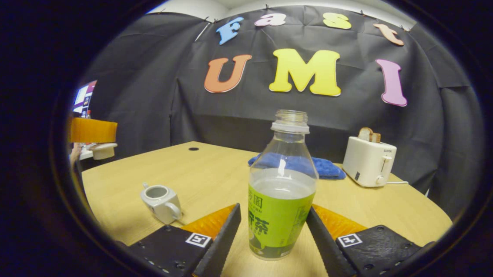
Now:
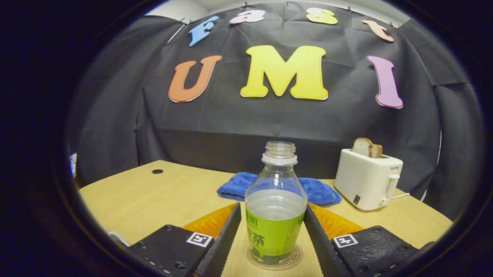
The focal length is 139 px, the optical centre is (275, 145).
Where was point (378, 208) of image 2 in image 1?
[376, 186]
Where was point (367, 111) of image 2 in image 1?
[373, 107]
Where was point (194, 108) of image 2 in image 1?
[229, 98]
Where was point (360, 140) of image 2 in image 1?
[364, 129]
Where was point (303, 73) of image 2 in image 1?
[320, 74]
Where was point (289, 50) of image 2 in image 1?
[309, 54]
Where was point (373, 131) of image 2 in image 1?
[381, 126]
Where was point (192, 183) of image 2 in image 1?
[224, 157]
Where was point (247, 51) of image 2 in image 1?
[274, 53]
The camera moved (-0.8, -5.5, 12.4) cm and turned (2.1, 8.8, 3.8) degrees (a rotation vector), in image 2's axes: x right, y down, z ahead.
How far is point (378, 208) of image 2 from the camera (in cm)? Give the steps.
Match in image 1: (376, 186)
Lens distortion: too large to triangulate
Depth ≈ 26.6 cm
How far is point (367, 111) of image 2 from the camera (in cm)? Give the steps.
Match in image 1: (373, 107)
Lens distortion: too large to triangulate
Depth ≈ 45.4 cm
